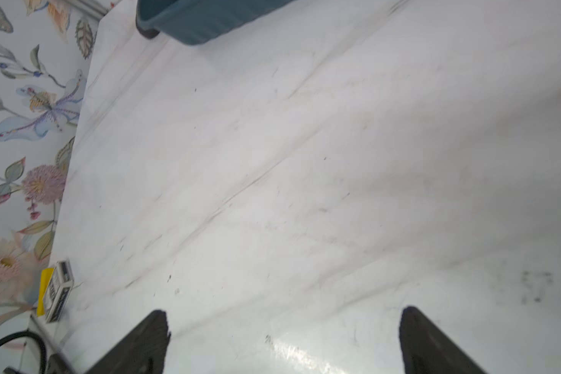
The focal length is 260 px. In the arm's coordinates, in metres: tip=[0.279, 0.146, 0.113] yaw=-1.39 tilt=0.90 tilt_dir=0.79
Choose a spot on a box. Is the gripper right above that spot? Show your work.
Box: pixel (224, 7)
Going straight down, the gripper lands at: (371, 294)
Error right in the image ≈ -0.125 m
Error up in the image ≈ 0.268 m
Image right, in the arm's axes = (cos(yaw), sin(yaw)) = (cos(-1.39), sin(-1.39)) = (0.180, -0.984)
Image up, in the arm's axes = (-sin(yaw), cos(yaw)) = (0.984, 0.180)
Move = error right × image right + error up × image up = -0.125 × (0.180, -0.984) + 0.268 × (0.984, 0.180) = (0.241, 0.171) m
Target = tip + move = (0.279, 0.146) + (0.241, 0.171) = (0.520, 0.317) m
Length of the move = √(0.241² + 0.171²) = 0.296 m
Lined up (within 0.02 m)? 0.296 ≥ 0.02, so no
